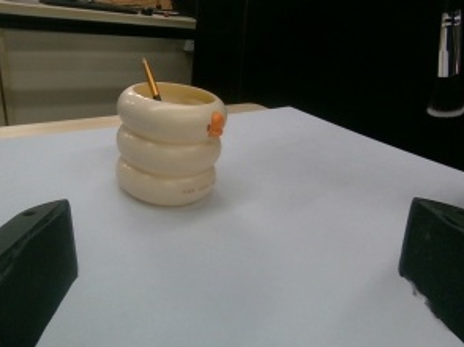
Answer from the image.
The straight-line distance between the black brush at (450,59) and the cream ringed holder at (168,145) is 0.228 metres.
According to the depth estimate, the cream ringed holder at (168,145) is 0.296 metres from the camera.
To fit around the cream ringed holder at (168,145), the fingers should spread 0.096 metres.
